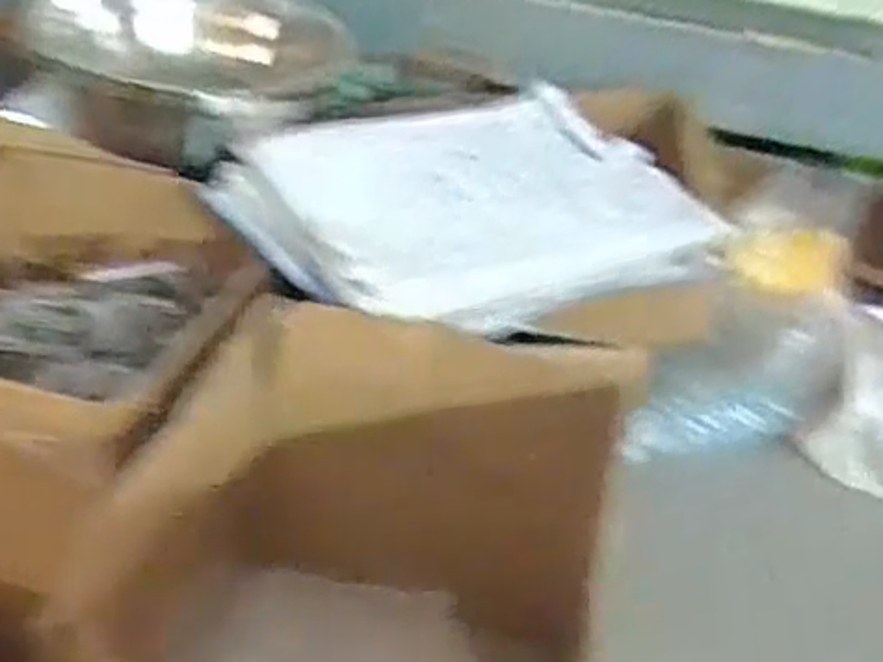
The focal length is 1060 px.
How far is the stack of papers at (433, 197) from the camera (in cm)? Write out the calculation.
Edge pixels: (199, 190), (728, 224)
Real size ≈ 39.4 cm
Size in pixels = √((728 - 199)² + (224 - 190)²) = 530 px
Depth = focal length · real size / size in pixels = 1060 · 39.4 / 530 = 78.8 cm
